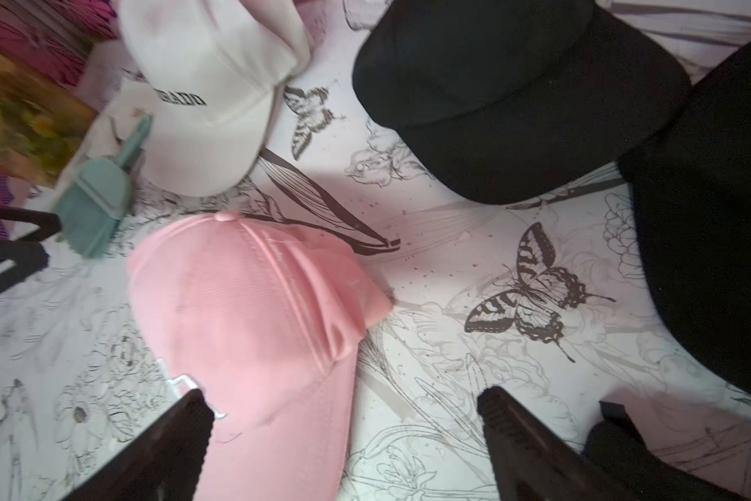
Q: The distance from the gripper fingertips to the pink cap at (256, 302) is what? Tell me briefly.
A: The gap is 0.083 metres.
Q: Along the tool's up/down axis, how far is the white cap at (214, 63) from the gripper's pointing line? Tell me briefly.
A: Moving 0.110 metres up aligns it.
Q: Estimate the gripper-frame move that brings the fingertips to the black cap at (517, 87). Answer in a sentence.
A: It's 0.127 metres to the right, 0.091 metres up and 0.175 metres forward.
